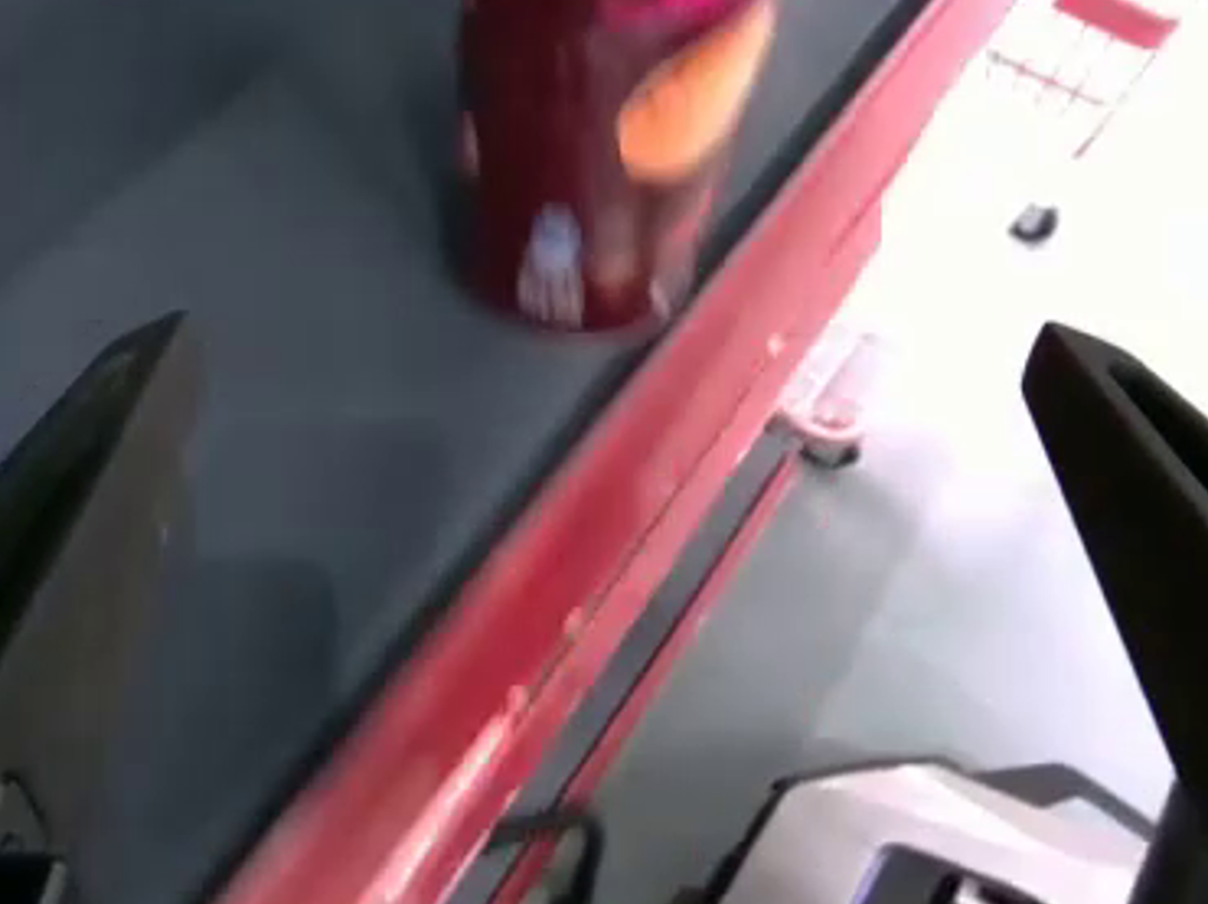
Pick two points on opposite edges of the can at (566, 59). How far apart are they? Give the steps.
True size ≈ 6.0 cm
Endpoints: (461, 56), (761, 66)
Apparent size = √((761 − 461)² + (66 − 56)²) = 300 px
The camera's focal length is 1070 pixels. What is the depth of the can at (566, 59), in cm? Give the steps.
Depth = focal length × true size / apparent size = 1070 × 6.0 / 300 = 21.4 cm
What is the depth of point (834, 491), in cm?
127.0
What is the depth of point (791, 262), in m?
0.31
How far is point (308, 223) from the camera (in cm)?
28.5
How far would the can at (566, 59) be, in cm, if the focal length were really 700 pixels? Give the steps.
Depth = focal length × true size / apparent size = 700 × 6.0 / 300 = 14.0 cm
